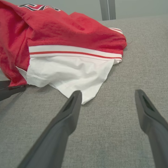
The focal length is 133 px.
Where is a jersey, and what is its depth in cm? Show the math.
Pixel: (52, 32)
Endpoints: (39, 87), (58, 9)
Size in the image = sqrt((58 - 39)^2 + (87 - 9)^2) = 80 px
Physical size ≈ 14.0 cm
Distance = focal length * physical size / size in the image = 133 * 14.0 / 80 = 23.3 cm
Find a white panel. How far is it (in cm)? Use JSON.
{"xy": [68, 73], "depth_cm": 22.9}
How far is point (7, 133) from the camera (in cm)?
19.4
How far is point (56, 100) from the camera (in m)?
0.216
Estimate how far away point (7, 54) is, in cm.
21.4
